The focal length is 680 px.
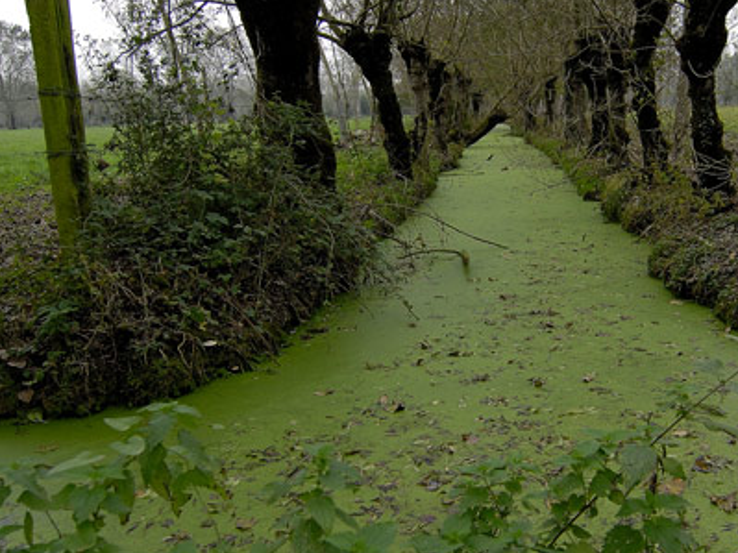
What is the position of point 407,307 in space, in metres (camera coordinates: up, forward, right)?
(-0.24, 5.39, 0.33)

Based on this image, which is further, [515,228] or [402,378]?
[515,228]

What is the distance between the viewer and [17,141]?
27.5m

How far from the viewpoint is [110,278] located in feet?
14.1

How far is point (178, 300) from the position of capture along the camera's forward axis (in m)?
4.39

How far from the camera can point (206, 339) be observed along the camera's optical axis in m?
4.40

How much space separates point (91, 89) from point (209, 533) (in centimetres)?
366

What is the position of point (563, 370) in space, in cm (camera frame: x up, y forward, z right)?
(-57, 401, 118)

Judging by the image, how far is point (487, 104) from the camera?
28.3 metres

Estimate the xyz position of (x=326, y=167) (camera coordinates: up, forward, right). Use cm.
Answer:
(97, 623, -34)

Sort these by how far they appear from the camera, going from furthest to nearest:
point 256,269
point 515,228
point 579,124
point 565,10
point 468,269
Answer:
point 579,124, point 565,10, point 515,228, point 468,269, point 256,269

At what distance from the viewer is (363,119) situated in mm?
26796

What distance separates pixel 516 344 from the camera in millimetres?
4539

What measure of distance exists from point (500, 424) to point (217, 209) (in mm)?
2707

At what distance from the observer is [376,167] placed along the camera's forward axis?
10292 millimetres

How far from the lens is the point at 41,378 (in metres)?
4.04

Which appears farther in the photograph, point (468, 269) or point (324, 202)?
point (468, 269)

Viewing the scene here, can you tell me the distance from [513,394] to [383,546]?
2.63 metres

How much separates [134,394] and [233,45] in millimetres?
3256

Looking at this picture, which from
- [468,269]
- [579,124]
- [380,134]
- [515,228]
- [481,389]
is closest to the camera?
[481,389]

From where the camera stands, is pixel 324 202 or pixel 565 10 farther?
pixel 565 10

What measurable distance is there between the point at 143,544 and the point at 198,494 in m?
0.42

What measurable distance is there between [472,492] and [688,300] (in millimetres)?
4439
